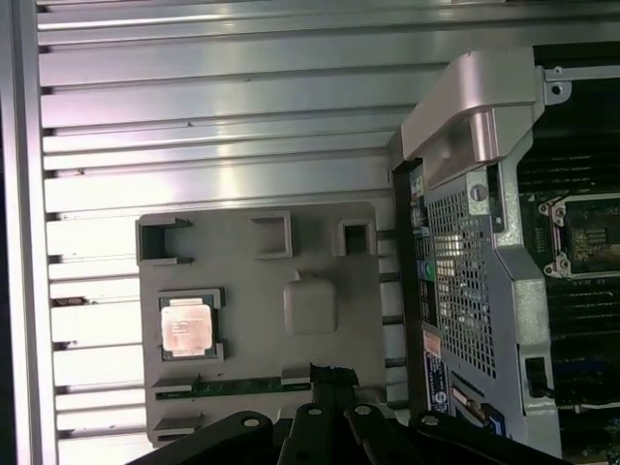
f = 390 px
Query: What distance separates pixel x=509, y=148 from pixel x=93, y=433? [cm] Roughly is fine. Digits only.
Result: 40
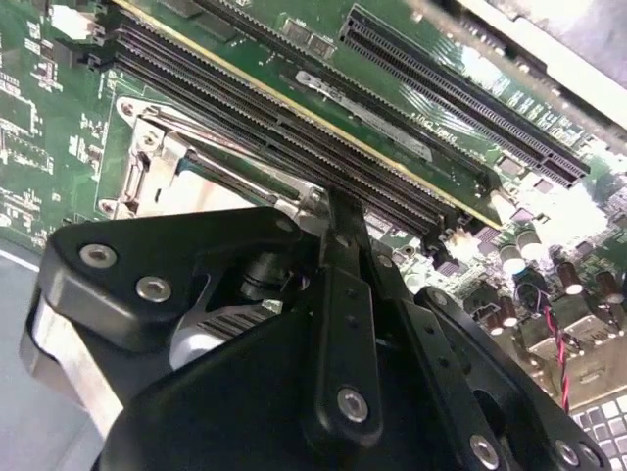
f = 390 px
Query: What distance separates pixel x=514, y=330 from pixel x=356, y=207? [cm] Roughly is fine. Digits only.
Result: 10
